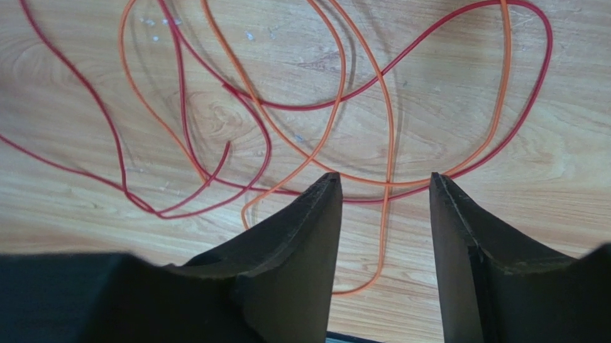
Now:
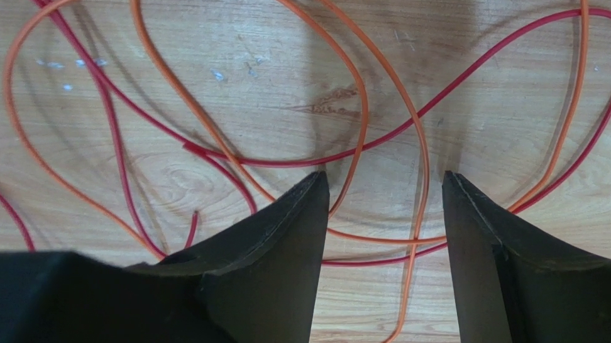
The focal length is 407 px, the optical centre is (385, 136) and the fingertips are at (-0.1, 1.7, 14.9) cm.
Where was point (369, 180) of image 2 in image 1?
[352, 128]
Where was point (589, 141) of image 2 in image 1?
[524, 111]
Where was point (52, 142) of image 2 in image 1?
[141, 78]
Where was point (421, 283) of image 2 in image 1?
[396, 228]
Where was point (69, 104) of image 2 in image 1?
[155, 51]
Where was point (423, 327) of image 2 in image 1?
[399, 273]
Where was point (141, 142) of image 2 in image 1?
[197, 82]
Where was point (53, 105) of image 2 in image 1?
[145, 50]
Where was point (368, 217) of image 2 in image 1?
[353, 161]
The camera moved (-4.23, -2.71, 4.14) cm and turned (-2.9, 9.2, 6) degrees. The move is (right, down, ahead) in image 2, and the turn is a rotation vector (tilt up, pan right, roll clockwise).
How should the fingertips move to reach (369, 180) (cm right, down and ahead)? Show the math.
In image 1: (352, 128)
Lens distortion: small
Without the rotation = (352, 128) rotated by (2.9, -9.2, -6) degrees = (283, 114)
Parallax in x = 283 - 369 = -86 px
Pixels from centre = 283 - 385 = -102 px
Depth = (focal length · move right - pixels from centre · move ahead) / parallax = (407 · (-4.23) - (-102) · 4.14) / (-86) = (-1721.61 - (-422.28)) / (-86) = -1299.33 / (-86) = 15.1 cm
Right of the camera = (x - centre x) · depth / focal length = (369 - 385) · 15.1 / 407 = -0.6 cm
Down from the camera = (y - centre y) · depth / focal length = (180 - 136) · 15.1 / 407 = 1.6 cm
Offset = (right, down, depth) - fingertips = (-0.6, 1.6, 15.1) - (-0.1, 1.7, 14.9) = (-0.5, -0.1, 0.2) cm
Between the fingers? yes
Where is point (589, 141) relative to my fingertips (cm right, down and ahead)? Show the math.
In image 1: (524, 111)
Lens distortion: small
Without the rotation = (524, 111) rotated by (2.9, -9.2, -6) degrees = (451, 81)
Parallax in x = 451 - 589 = -138 px
Pixels from centre = 451 - 385 = 66 px
Depth = (focal length · move right - pixels from centre · move ahead) / parallax = (407 · (-4.23) - 66 · 4.14) / (-138) = (-1721.61 - 273.24) / (-138) = -1994.85 / (-138) = 14.5 cm
Right of the camera = (x - centre x) · depth / focal length = (589 - 385) · 14.5 / 407 = 7.3 cm
Down from the camera = (y - centre y) · depth / focal length = (141 - 136) · 14.5 / 407 = 0.2 cm
Offset = (right, down, depth) - fingertips = (7.3, 0.2, 14.5) - (-0.1, 1.7, 14.9) = (7.4, -1.5, -0.4) cm
Between the fingers? no
